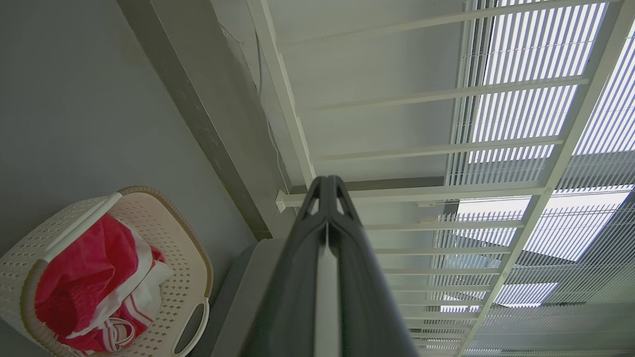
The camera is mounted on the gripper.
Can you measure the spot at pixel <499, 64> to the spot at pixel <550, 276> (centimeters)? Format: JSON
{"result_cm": 142}

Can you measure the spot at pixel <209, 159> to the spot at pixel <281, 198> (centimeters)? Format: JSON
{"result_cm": 38}

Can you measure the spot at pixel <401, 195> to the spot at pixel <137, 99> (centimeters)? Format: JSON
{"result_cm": 84}

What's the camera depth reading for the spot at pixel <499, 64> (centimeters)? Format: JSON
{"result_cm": 70}

